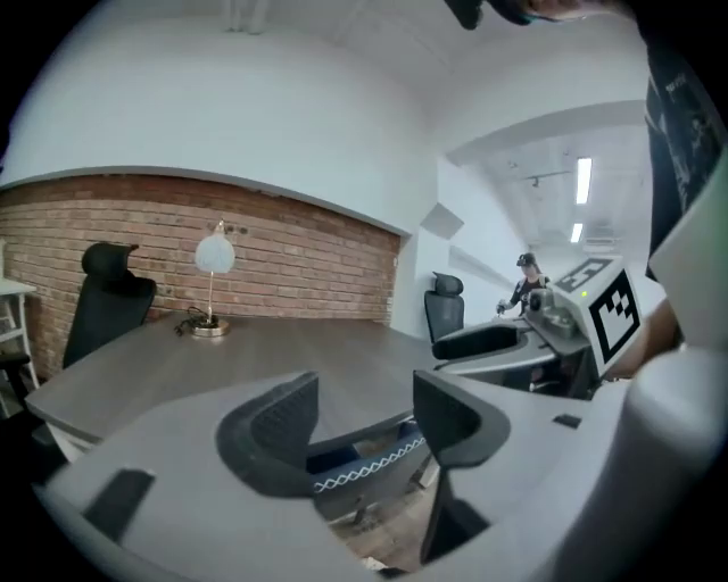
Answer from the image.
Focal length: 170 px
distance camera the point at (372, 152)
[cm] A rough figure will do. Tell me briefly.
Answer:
The point at (372, 152) sits about 97cm away.
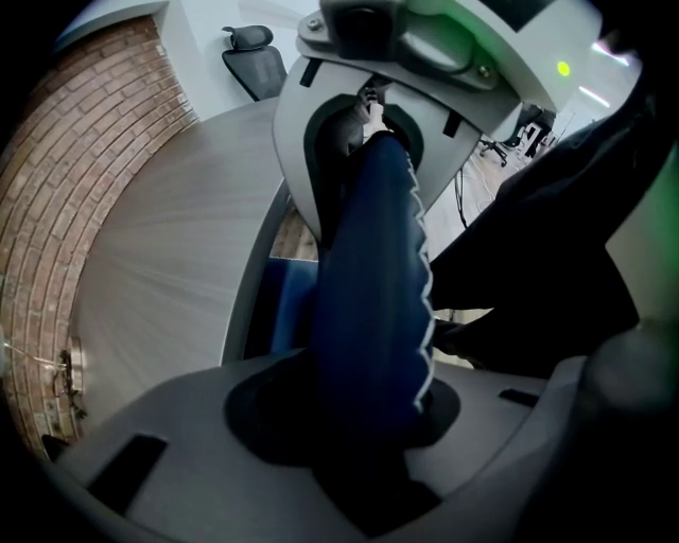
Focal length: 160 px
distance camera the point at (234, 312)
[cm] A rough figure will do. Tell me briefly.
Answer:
The point at (234, 312) sits about 10cm away.
